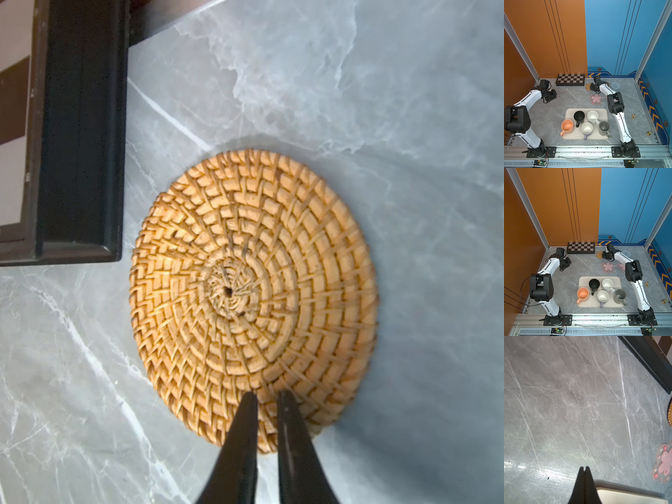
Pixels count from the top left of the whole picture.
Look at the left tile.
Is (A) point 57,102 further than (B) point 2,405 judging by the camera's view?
No

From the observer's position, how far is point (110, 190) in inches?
5.83

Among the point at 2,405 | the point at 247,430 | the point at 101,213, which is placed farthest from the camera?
the point at 2,405

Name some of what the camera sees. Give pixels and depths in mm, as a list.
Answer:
- round woven tan rattan coaster [252, 287]: 104 mm

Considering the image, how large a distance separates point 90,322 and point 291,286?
12.2cm

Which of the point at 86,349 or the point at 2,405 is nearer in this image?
the point at 86,349

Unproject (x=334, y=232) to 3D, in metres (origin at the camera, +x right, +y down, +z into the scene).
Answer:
(0.027, -0.006, 0.092)

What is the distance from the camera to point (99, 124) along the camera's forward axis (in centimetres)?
14.3

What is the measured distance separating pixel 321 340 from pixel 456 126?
0.248ft

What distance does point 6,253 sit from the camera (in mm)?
126

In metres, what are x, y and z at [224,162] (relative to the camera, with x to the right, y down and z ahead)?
(-0.011, -0.034, 0.114)

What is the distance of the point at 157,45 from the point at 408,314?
0.538 ft

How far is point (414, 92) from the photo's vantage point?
0.089 m

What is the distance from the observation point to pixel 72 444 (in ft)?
0.529

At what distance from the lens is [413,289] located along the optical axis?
0.087 m

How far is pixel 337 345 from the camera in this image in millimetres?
90

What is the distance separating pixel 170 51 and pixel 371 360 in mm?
158

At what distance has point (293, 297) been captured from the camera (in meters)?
0.096
